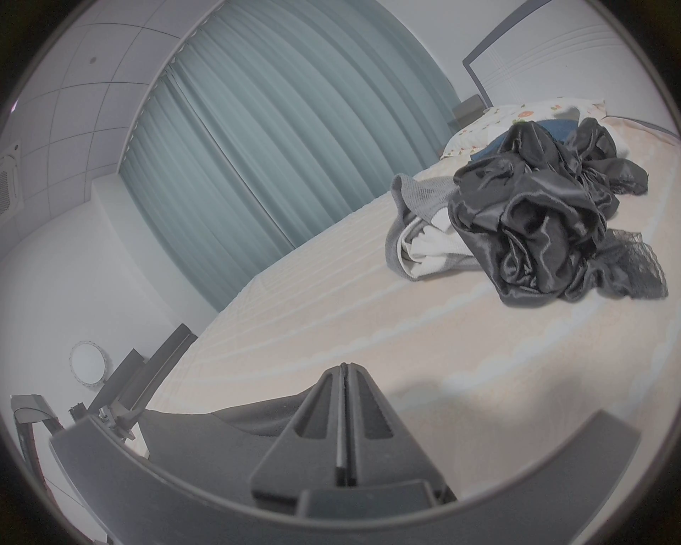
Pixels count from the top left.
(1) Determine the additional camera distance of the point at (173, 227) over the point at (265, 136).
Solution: ~0.464m.
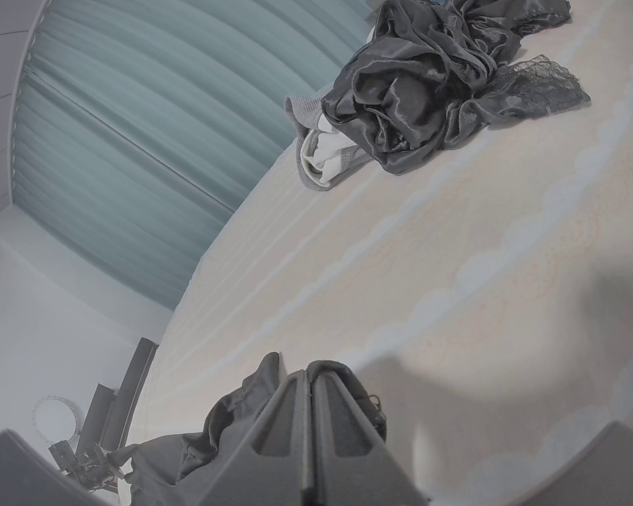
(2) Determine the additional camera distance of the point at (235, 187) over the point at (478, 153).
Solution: ~1.313m.
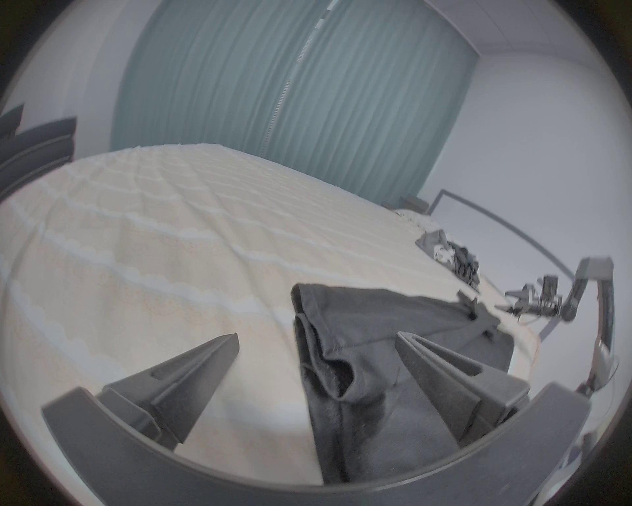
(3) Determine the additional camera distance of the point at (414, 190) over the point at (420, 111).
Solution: ~0.505m.
